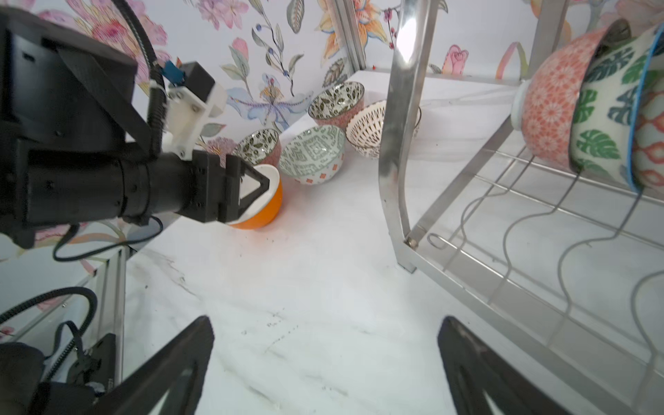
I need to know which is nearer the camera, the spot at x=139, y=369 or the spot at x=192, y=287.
Between the spot at x=139, y=369 and the spot at x=192, y=287, the lens is nearest to the spot at x=139, y=369.
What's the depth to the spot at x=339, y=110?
The z-distance from the camera to the spot at x=339, y=110 is 51.0 cm.
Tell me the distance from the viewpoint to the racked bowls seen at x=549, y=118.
The estimated depth of the racked bowls seen at x=549, y=118 from the camera is 19.4 cm.
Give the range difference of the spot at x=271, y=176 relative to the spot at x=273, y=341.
From the camera, the spot at x=271, y=176 is more distant than the spot at x=273, y=341 by 12.0 cm.
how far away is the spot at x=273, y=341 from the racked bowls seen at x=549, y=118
Measured in 3D, the distance from the racked bowls seen at x=549, y=118 to the spot at x=273, y=341 is 34.0 cm.
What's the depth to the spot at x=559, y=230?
The depth of the spot at x=559, y=230 is 22.9 cm.
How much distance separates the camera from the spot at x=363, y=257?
The spot at x=363, y=257 appears at a camera distance of 29.2 cm.
